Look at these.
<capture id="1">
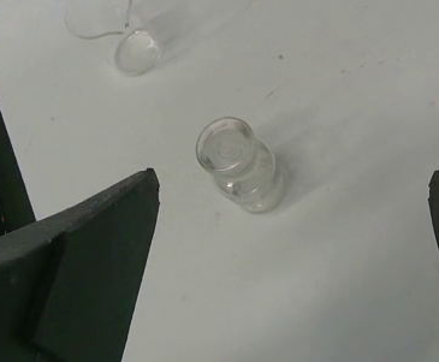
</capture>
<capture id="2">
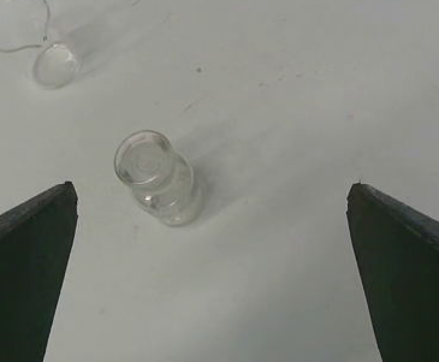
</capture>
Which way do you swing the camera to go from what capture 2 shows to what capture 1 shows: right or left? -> left
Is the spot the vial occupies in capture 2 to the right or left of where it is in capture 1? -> left
